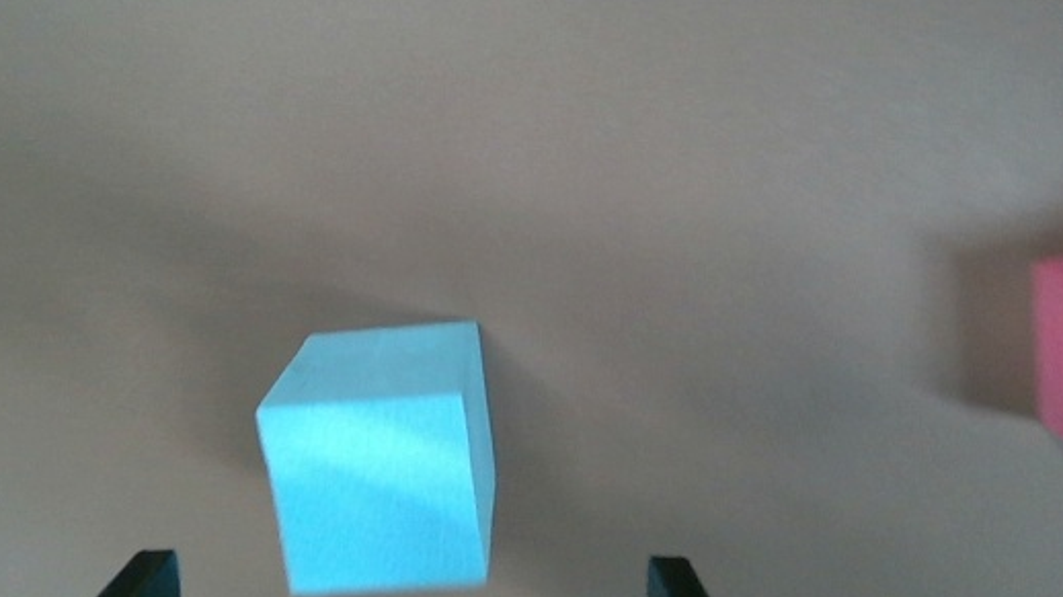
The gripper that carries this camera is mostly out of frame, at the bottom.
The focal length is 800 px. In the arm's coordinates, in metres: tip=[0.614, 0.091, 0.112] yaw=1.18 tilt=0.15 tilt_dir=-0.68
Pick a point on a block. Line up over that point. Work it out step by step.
Block: at (374, 423)
Where the gripper would land: (439, 453)
Offset right in the image ≈ -0.018 m
Offset up in the image ≈ 0.009 m
Image right, in the arm's axes = (cos(yaw), sin(yaw)) = (cos(1.18), sin(1.18)) = (0.381, 0.925)
Image up, in the arm's axes = (-sin(yaw), cos(yaw)) = (-0.925, 0.381)
Move = offset right × image right + offset up × image up = -0.018 × (0.381, 0.925) + 0.009 × (-0.925, 0.381) = (-0.015, -0.013) m
Target = tip + move = (0.614, 0.091) + (-0.015, -0.013) = (0.599, 0.078) m
Length of the move = √((-0.015)² + (-0.013)²) = 0.01985 m
Lined up to begin with (within 0.02 m)? 0.01985 < 0.02, so yes
